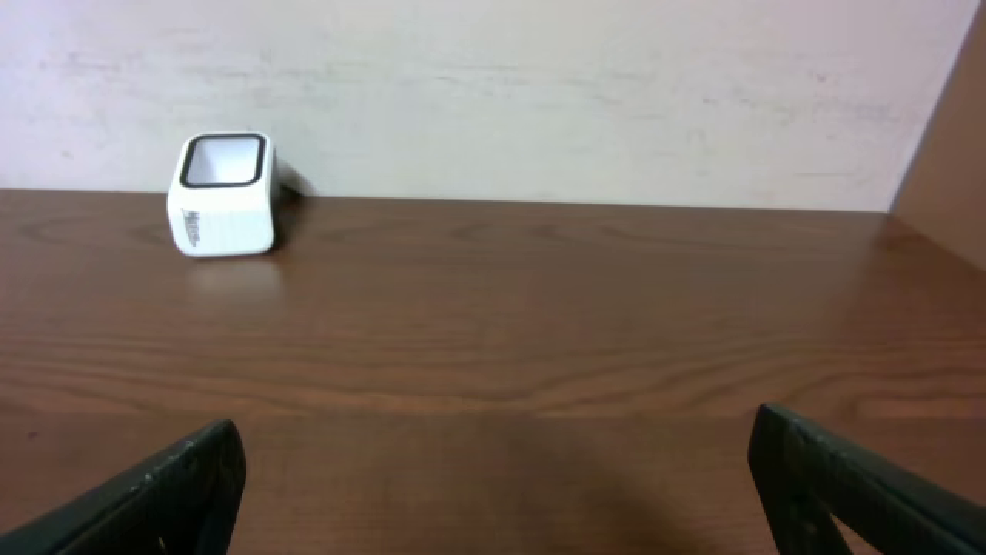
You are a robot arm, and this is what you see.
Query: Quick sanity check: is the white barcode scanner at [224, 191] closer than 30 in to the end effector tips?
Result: Yes
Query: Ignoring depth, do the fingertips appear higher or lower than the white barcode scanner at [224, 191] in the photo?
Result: Lower
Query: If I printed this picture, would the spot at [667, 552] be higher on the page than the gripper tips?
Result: No
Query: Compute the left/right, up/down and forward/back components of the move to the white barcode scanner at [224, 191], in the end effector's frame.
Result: 9.5 in left / 1.9 in down / 14.5 in forward
